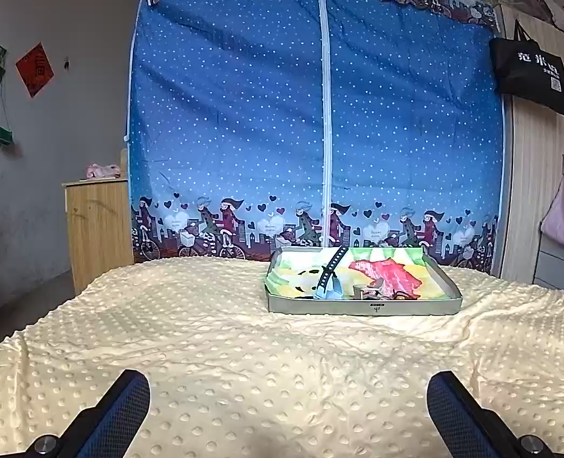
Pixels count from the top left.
Check whether the distance from the camera to the point at (100, 389) exceeds 40 cm. Return JSON.
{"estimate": false}
For the point at (451, 360) and the point at (270, 456), whose distance to the camera is larger? Return JSON.
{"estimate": "point at (451, 360)"}
Distance of the point at (107, 115) from camera < 700 cm? Return JSON.
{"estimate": true}
Find the depth of the point at (205, 11). (in cm) Return JSON.
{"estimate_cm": 114.2}
How much distance separates the camera from the point at (141, 223) in cm? Return JSON.
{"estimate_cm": 128.4}
Taking 200 cm as the threshold, is the point at (530, 210) beyond it from the camera? Return JSON.
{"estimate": false}
how far is it the point at (107, 115) to the point at (141, 223)
(in cm) Return JSON.
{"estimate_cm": 199.5}
